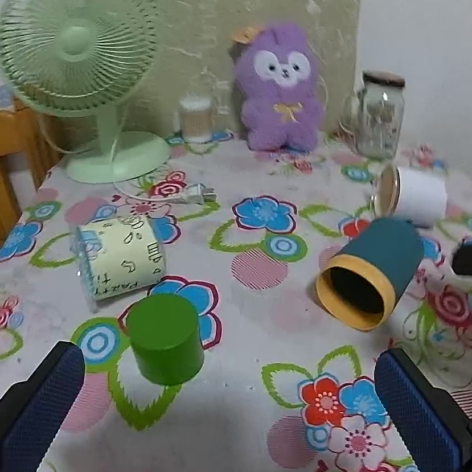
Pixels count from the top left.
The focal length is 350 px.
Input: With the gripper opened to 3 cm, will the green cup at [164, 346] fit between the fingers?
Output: No
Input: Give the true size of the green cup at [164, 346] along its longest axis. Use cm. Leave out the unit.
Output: 6.6
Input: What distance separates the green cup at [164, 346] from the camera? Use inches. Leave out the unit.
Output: 8.3
